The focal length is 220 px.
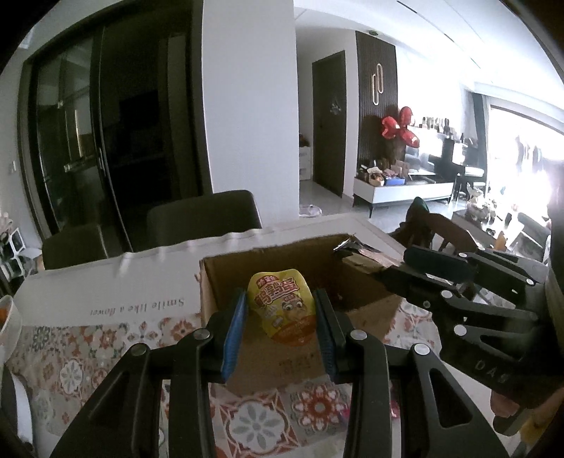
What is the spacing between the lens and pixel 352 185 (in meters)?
2.614

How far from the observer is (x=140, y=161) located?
118.5 cm

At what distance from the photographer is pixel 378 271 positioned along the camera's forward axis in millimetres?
132

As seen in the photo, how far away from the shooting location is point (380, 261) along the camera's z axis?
13.7 cm

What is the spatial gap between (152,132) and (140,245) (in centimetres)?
84.4

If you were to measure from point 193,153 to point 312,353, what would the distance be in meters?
1.365

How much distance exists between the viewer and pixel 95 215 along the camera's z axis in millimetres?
1157

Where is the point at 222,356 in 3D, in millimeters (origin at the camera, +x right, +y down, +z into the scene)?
(-21, 43, 70)

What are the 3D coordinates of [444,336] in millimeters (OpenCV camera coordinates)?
(78, 46, 73)

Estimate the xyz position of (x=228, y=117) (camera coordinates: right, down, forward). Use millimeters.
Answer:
(-298, -719, 1112)

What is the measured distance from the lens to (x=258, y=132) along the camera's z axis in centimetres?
121.8

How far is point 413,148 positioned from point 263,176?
7.978 ft

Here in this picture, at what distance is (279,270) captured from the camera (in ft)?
1.063

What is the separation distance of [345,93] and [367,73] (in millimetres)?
434

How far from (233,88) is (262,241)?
101.0 centimetres

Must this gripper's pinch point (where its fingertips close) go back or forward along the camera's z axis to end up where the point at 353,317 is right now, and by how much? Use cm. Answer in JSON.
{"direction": "forward", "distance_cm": 7.0}

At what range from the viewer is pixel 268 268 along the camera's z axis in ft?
1.037

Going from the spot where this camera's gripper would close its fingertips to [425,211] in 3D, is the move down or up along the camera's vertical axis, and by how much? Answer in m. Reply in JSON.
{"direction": "up", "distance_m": 0.132}

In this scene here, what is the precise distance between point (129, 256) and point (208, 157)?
84.1 cm

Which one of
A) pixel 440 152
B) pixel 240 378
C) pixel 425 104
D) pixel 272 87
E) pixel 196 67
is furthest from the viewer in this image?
pixel 440 152

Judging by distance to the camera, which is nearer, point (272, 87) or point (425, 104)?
point (272, 87)

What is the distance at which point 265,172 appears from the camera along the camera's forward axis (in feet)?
4.486

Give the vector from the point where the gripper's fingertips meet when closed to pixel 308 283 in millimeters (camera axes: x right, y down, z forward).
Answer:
(49, 39, 224)

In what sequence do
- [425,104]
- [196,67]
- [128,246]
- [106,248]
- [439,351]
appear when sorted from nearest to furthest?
[439,351]
[106,248]
[196,67]
[128,246]
[425,104]

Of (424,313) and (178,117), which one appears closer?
(424,313)

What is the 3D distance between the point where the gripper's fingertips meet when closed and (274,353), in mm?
102

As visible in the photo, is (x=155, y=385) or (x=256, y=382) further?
(x=256, y=382)
